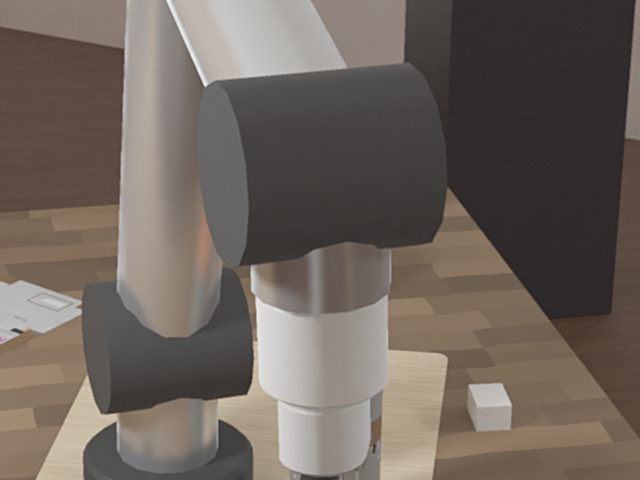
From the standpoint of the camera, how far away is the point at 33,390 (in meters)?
1.696

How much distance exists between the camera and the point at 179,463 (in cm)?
149.7

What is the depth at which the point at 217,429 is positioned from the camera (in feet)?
5.015

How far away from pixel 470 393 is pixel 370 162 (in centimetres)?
66.6

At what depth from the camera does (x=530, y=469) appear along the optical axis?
1.585 meters

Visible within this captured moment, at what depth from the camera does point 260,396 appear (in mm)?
1690

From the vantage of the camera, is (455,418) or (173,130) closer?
(173,130)

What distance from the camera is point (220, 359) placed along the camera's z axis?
146.2 cm

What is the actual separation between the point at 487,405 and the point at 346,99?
649 millimetres

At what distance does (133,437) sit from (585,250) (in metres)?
2.022

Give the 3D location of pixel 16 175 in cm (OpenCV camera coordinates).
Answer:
(-61.3, -13.0, 405.7)

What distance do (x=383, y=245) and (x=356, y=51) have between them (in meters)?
3.511

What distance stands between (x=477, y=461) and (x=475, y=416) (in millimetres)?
58

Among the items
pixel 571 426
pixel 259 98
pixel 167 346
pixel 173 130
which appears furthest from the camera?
pixel 571 426

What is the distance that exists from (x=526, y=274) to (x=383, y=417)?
5.864 ft

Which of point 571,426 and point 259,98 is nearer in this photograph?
point 259,98

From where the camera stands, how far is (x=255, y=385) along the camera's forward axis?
1.708 metres

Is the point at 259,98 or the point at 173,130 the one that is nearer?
the point at 259,98

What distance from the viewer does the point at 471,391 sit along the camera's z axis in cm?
165.8

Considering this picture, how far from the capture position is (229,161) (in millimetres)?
1033

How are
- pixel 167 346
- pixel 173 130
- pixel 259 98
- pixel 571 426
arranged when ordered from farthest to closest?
1. pixel 571 426
2. pixel 167 346
3. pixel 173 130
4. pixel 259 98

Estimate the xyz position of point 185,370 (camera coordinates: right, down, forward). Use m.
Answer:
(-0.097, 0.095, 1.456)

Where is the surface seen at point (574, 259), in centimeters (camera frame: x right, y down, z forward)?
(43.4, 3.3, 342.8)
